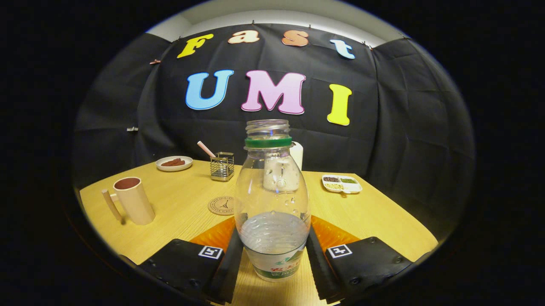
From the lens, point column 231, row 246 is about 80mm away.
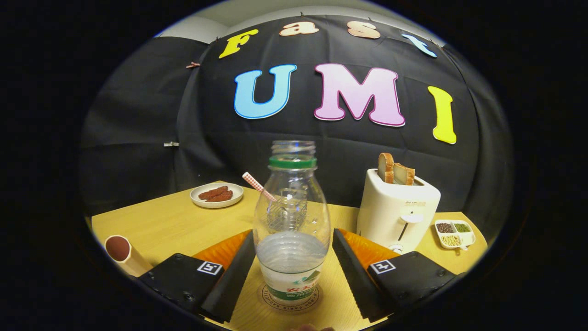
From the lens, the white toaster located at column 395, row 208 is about 164mm away.
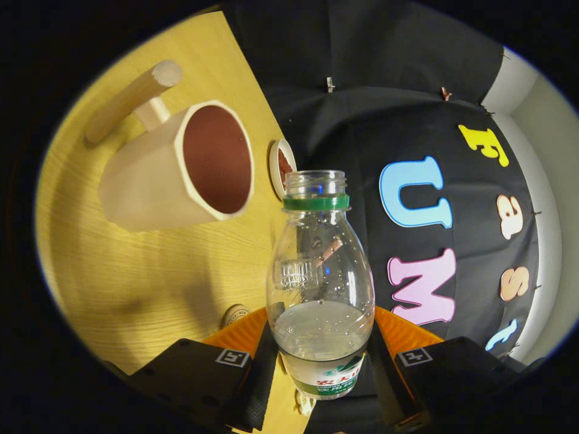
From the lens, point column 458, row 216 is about 557mm away.
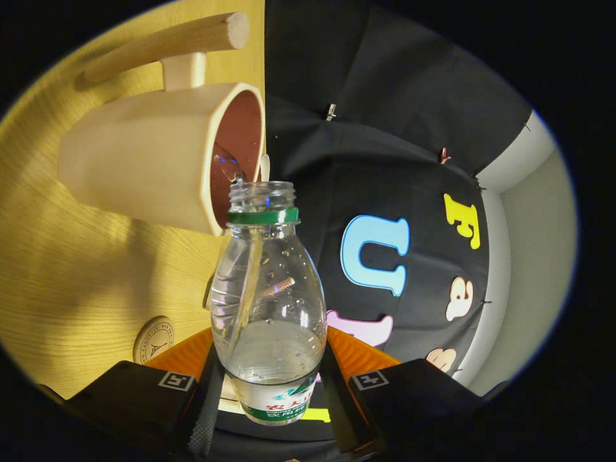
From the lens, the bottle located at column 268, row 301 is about 87mm away.
